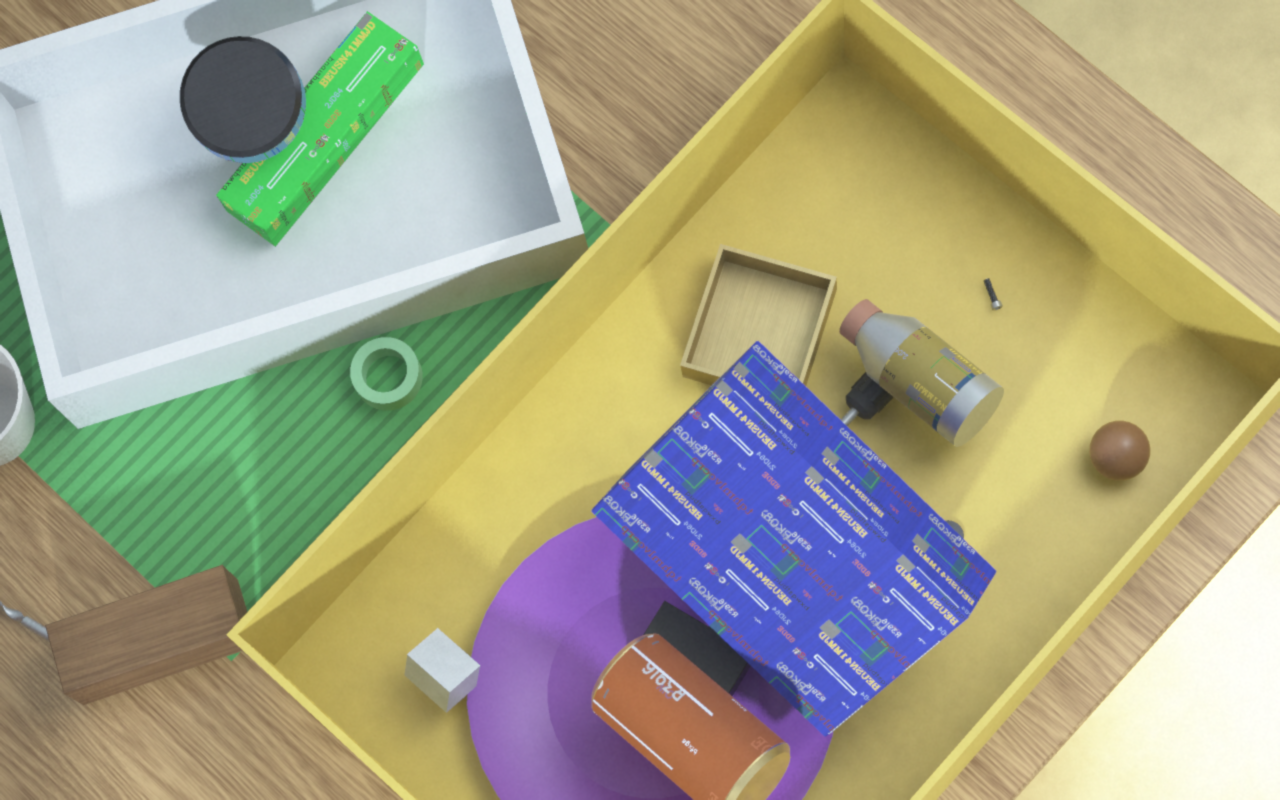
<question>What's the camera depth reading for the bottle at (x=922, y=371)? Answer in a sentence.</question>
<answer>The camera is 1.82 metres from the bottle at (x=922, y=371).</answer>
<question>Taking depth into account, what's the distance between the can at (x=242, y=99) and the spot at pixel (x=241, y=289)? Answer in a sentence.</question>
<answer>That's roughly 0.14 metres.</answer>
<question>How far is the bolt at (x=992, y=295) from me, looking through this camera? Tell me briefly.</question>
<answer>Maybe 1.90 metres.</answer>
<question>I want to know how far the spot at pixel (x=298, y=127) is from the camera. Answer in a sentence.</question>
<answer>The camera is 1.92 metres from the spot at pixel (x=298, y=127).</answer>
